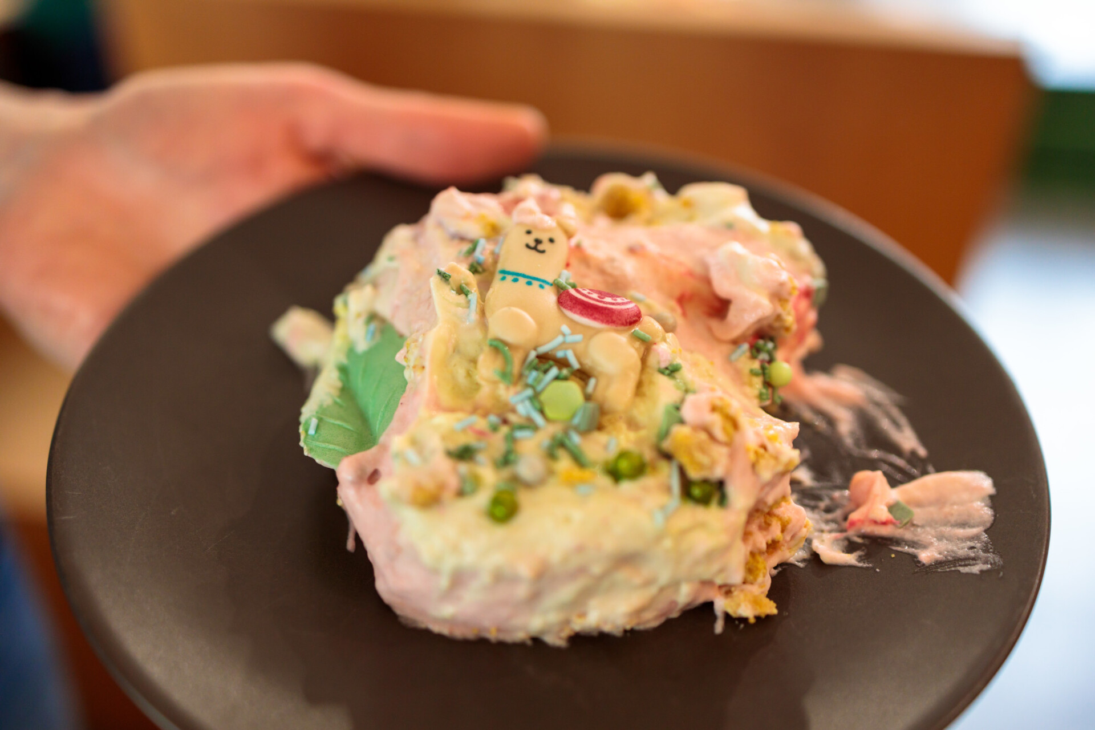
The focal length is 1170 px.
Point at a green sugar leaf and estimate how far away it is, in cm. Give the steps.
Position in the image: (354, 398)
Endpoints: (316, 459), (394, 328)
Span in pixels = √((394 − 316)² + (459 − 328)²) = 152 px
Actual span ≈ 3.1 cm
Distance from the camera = focal length × actual span ÷ span in pixels = 1170 × 3.1 ÷ 152 = 23.9 cm
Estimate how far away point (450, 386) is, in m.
0.22
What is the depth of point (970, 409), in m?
0.26
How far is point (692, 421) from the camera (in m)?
0.21
